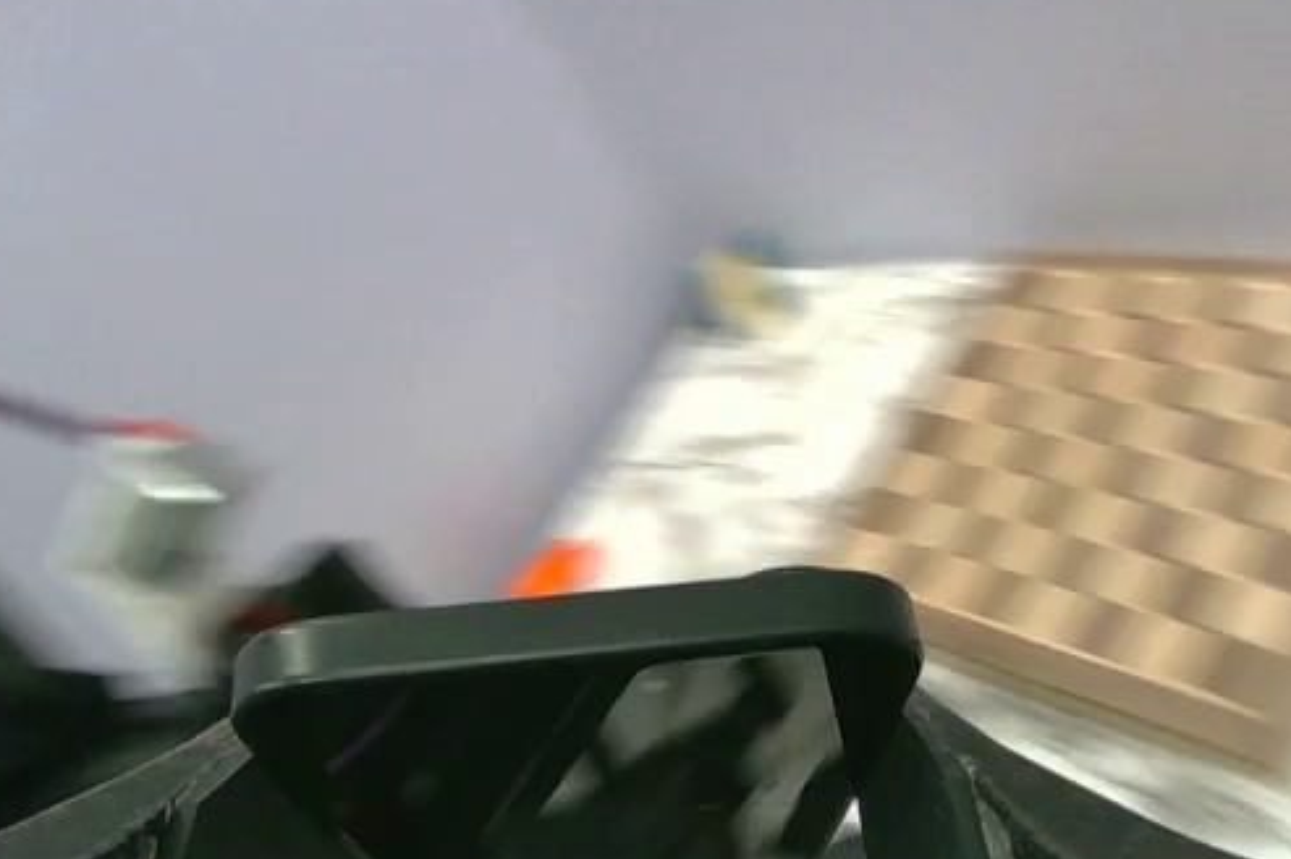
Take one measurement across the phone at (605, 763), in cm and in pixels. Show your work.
Real size ≈ 6.9 cm
Endpoints: (295, 797), (892, 732)
Size in the image = √((892 − 295)² + (797 − 732)²) = 601 px
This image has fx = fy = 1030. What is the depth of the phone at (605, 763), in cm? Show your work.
Distance from the camera = focal length × real size ÷ size in the image = 1030 × 6.9 ÷ 601 = 11.8 cm
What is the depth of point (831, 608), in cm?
10.3
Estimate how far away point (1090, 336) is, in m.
0.607
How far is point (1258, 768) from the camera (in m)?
0.454
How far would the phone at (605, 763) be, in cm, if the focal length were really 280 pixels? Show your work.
Distance from the camera = focal length × real size ÷ size in the image = 280 × 6.9 ÷ 601 = 3.2 cm
